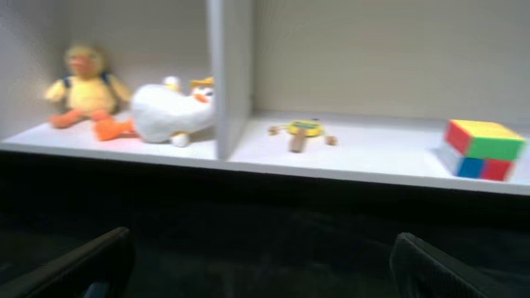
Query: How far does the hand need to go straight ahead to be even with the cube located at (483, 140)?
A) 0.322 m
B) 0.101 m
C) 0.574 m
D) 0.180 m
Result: D
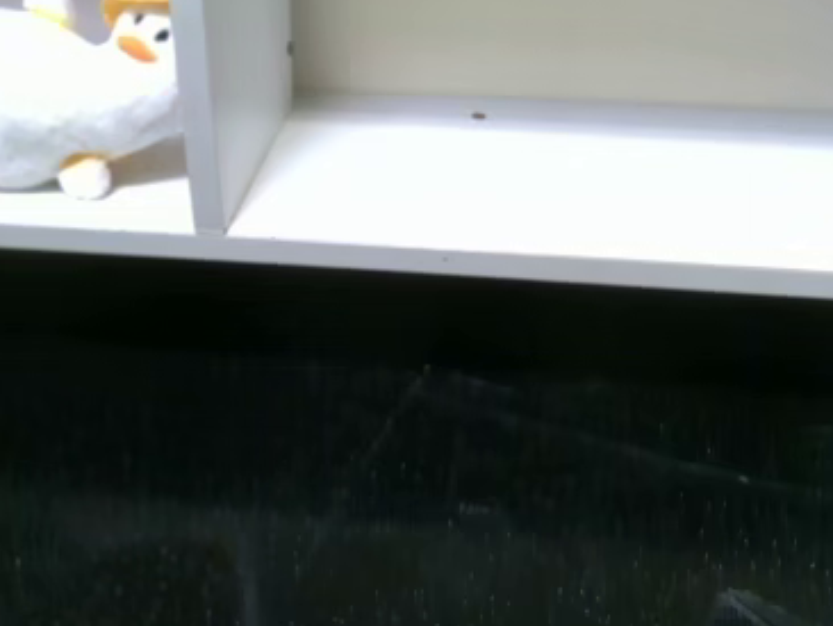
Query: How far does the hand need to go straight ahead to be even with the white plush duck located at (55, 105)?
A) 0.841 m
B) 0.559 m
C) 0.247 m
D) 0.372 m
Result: C
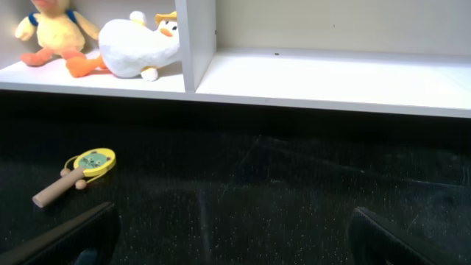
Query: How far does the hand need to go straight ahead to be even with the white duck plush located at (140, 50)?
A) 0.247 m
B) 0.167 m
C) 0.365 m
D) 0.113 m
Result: A
